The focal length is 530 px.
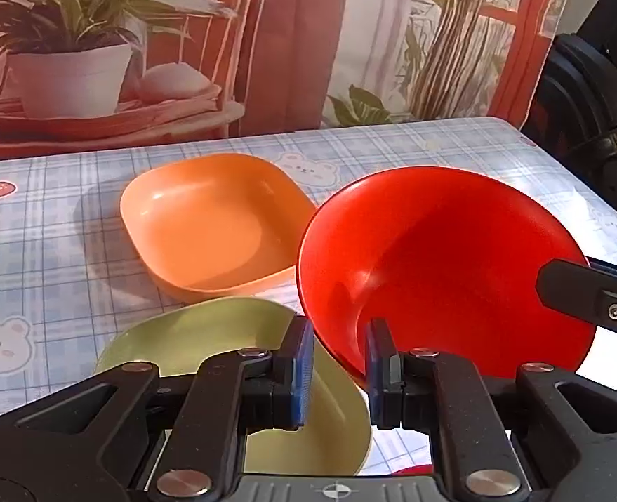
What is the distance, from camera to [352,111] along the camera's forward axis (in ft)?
2.41

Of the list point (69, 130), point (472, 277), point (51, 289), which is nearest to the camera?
point (472, 277)

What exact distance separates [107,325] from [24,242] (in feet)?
0.37

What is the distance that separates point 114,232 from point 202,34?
0.919 feet

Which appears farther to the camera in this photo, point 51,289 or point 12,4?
point 12,4

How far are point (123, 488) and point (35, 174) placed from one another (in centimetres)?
47.0

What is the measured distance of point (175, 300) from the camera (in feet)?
1.23

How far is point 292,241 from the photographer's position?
427mm

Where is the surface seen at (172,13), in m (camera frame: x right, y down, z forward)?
(-0.154, -0.259, 0.526)

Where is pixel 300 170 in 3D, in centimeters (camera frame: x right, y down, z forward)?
(-0.9, -8.0, 51.7)

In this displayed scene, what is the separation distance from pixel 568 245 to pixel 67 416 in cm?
18.9

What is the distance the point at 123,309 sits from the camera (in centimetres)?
36.1

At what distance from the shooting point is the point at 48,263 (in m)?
0.38

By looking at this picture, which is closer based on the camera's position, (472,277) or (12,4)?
(472,277)

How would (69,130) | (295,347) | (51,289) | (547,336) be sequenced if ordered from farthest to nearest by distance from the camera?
(69,130)
(51,289)
(547,336)
(295,347)

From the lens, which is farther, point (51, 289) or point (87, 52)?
point (87, 52)

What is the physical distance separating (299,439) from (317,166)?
29.4 centimetres

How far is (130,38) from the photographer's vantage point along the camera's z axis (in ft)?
1.73

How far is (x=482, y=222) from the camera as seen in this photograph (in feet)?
0.70

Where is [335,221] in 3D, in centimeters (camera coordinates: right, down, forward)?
(1.0, -1.1, 20.2)

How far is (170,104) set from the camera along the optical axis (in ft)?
2.00

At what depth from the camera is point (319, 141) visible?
1.854 feet

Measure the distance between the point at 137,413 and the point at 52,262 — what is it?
1.125ft
